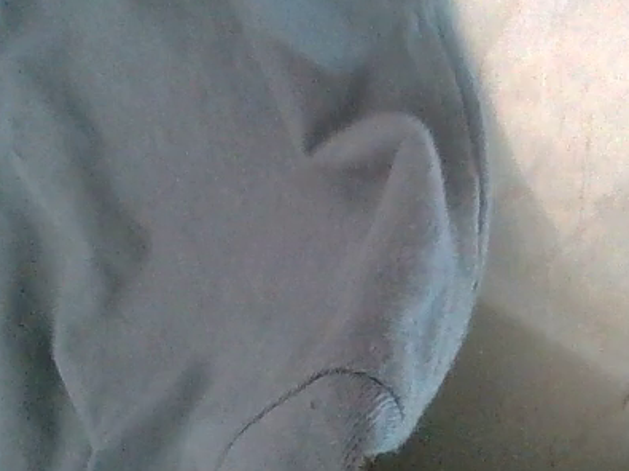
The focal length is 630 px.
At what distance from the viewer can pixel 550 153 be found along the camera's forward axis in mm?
179

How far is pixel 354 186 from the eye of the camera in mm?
198

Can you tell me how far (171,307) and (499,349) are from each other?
0.121 meters

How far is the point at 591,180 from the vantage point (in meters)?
0.174

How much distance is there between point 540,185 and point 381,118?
0.051 m

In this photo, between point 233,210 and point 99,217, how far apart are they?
0.060 metres

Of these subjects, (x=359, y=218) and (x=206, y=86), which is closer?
(x=359, y=218)

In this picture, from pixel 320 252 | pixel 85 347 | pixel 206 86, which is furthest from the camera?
pixel 85 347

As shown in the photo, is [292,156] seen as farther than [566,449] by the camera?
Yes

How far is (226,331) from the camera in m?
0.223

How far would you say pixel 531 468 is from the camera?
18.2 cm

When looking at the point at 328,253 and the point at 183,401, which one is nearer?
the point at 328,253

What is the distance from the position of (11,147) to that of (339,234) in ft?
0.488

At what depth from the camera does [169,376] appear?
0.768ft

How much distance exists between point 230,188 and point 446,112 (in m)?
0.081

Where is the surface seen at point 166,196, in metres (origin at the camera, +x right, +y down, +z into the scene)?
(-0.055, -0.014, 0.237)

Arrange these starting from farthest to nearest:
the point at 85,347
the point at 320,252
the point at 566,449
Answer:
the point at 85,347, the point at 320,252, the point at 566,449

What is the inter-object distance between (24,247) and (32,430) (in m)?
0.078

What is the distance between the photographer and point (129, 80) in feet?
0.801

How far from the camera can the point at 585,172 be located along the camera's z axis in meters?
0.175

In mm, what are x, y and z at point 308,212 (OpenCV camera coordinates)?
(-2, -7, 208)

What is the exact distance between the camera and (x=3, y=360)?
0.264 metres

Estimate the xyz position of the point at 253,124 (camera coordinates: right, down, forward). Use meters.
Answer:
(-0.020, -0.037, 0.219)
